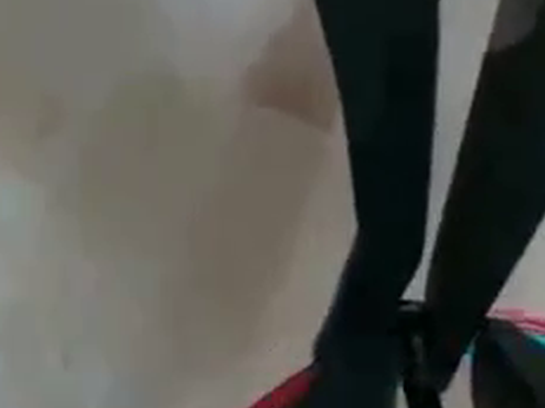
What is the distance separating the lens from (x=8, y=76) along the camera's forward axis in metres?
0.158

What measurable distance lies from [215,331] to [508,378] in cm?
7.5

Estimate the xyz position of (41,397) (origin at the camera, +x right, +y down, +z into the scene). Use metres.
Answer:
(-0.040, 0.034, 0.140)

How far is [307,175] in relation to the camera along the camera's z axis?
0.160 meters

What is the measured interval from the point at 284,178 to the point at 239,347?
3.6 cm

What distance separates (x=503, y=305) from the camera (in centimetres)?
15.7

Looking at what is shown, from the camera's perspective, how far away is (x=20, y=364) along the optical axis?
0.141 metres

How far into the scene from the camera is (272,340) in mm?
148

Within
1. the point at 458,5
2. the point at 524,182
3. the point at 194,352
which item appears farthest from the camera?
the point at 458,5

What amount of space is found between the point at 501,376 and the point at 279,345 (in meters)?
0.069

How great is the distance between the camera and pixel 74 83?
160 mm

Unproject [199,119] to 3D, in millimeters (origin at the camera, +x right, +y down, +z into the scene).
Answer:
(-14, -17, 161)

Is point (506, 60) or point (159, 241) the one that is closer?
point (506, 60)

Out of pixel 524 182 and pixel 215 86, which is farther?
pixel 215 86

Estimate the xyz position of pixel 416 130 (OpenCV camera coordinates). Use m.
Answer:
(0.019, -0.009, 0.099)

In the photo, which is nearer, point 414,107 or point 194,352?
point 414,107

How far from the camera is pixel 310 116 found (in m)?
0.165

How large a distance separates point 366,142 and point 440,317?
0.025 m

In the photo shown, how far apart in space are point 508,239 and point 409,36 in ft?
0.094

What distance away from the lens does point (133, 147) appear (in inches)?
6.19

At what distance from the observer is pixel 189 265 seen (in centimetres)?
15.1

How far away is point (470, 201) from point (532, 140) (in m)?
0.011

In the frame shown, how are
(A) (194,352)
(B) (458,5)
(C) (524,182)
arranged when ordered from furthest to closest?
(B) (458,5)
(A) (194,352)
(C) (524,182)
